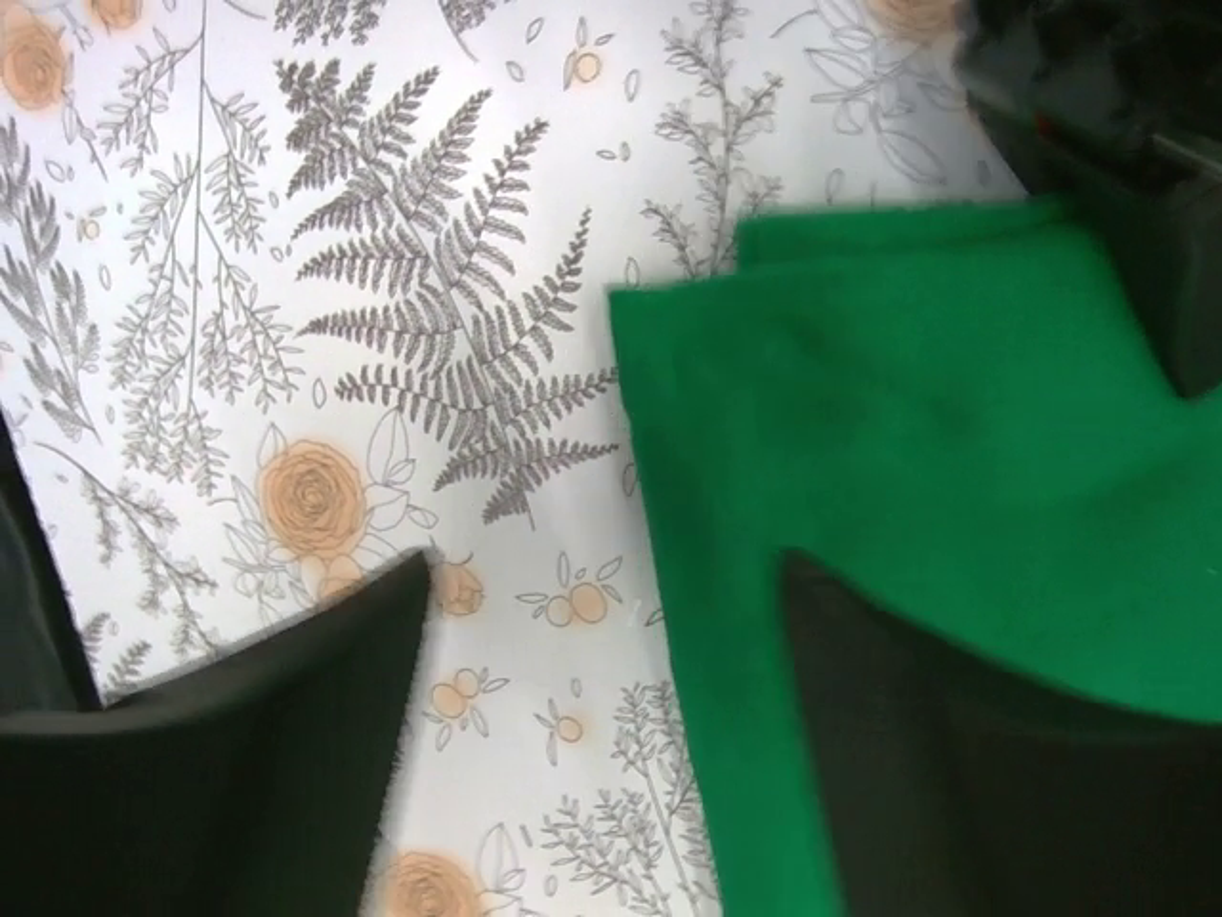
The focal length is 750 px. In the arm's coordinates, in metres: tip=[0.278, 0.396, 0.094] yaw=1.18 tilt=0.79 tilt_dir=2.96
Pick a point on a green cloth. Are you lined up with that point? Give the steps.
Green cloth: pixel (923, 400)
Spot straight below the gripper: (658, 509)
Offset right in the image ≈ 0.069 m
Offset up in the image ≈ 0.032 m
Image right, in the arm's axes = (cos(yaw), sin(yaw)) = (cos(1.18), sin(1.18)) = (0.381, 0.925)
Image up, in the arm's axes = (-sin(yaw), cos(yaw)) = (-0.925, 0.381)
Move = offset right × image right + offset up × image up = 0.069 × (0.381, 0.925) + 0.032 × (-0.925, 0.381) = (-0.003, 0.076) m
New position = tip + move = (0.278, 0.396) + (-0.003, 0.076) = (0.275, 0.472) m
Length of the move = √((-0.003)² + 0.076²) = 0.076 m
Lined up (within 0.02 m)? 0.076 ≥ 0.02, so no
